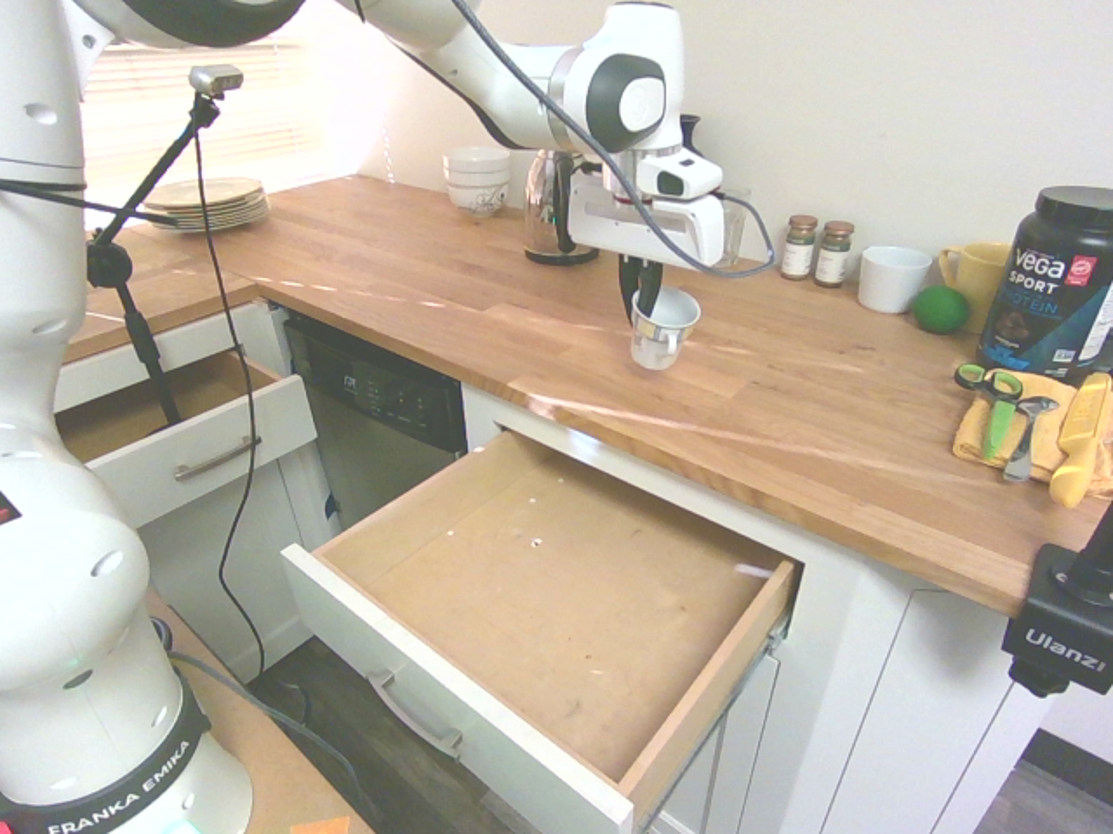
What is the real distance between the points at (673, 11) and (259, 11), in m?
0.467
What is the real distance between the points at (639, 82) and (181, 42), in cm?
39.3
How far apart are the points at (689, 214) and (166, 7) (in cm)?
51.6
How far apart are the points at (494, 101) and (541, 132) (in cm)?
5.6
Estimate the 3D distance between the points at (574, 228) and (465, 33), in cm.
27.6
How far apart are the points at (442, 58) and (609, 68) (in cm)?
14.5
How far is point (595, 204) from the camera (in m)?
0.797
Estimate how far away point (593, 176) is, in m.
0.795
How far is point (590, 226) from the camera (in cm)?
81.3
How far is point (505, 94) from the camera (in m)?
0.656
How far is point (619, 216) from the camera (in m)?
0.781
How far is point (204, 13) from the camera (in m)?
0.304
